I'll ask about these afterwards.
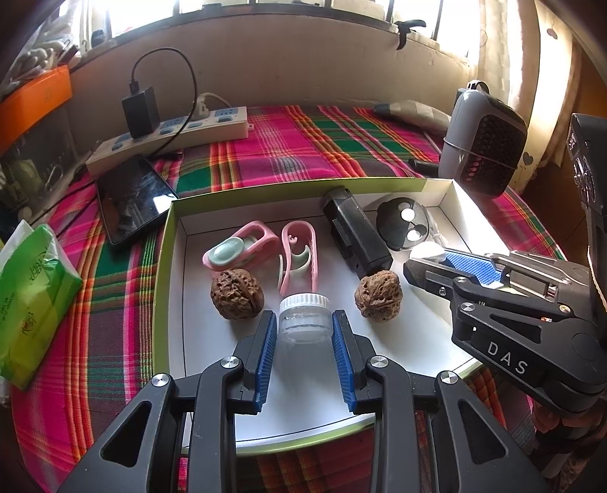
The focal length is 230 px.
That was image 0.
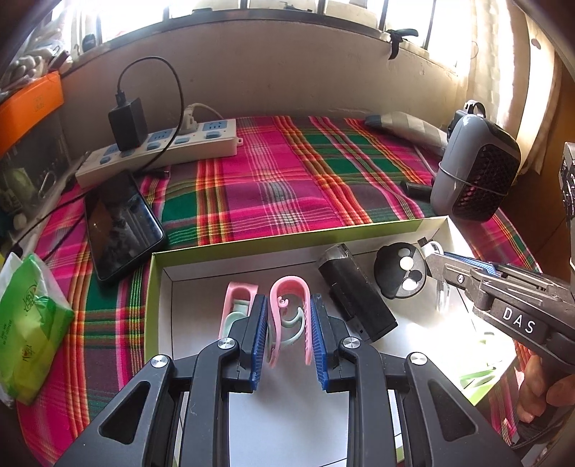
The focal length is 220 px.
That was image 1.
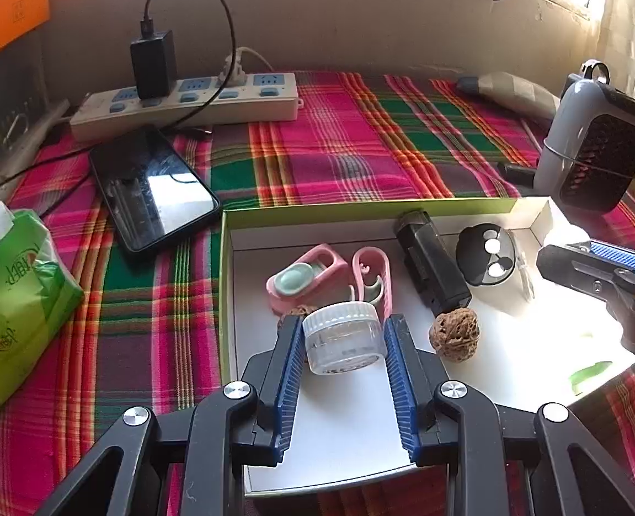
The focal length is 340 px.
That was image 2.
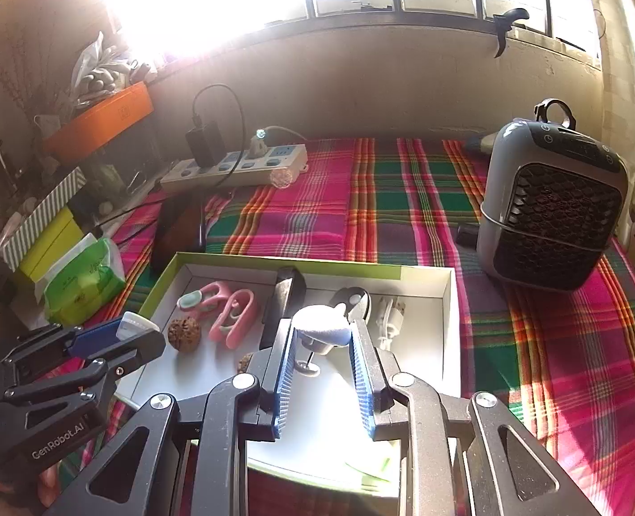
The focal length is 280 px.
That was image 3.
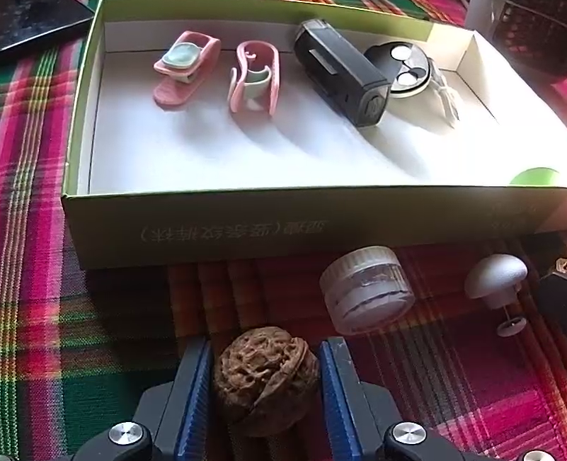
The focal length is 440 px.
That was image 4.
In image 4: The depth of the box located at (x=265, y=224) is 14 cm.
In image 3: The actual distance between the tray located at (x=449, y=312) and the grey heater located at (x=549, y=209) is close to 10 cm.
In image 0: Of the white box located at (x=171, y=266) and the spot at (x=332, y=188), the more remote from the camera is the spot at (x=332, y=188).
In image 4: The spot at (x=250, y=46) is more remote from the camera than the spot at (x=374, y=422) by 13 cm.
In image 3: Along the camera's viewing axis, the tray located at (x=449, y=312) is 17 cm out.
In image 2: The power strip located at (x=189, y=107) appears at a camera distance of 29 cm.
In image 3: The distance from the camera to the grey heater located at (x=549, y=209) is 13 cm.
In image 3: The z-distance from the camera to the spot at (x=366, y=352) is 9 cm.
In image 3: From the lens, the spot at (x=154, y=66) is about 40 cm away.
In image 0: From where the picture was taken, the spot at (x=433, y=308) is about 14 cm away.
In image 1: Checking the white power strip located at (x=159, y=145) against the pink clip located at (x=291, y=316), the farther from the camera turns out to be the white power strip.
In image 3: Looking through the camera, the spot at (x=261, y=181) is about 37 cm away.
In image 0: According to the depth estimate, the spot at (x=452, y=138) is 19 cm from the camera.
